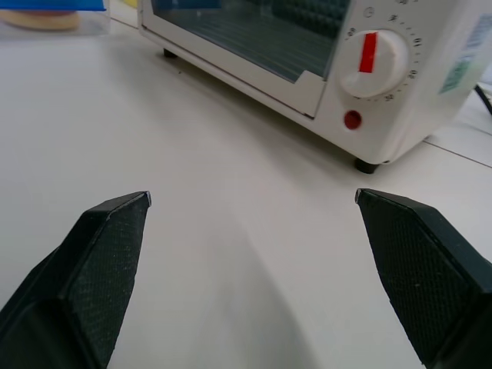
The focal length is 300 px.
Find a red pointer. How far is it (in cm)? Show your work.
Pixel: (372, 60)
Opposite edges: (365, 72), (371, 33)
Size in pixels = sqrt((371 - 365)^2 + (72 - 33)^2) = 39 px
Real size ≈ 2.2 cm
Depth = focal length * real size / size in pixels = 300 * 2.2 / 39 = 16.9 cm
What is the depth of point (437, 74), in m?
0.180
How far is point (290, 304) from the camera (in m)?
0.136
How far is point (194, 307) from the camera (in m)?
0.129
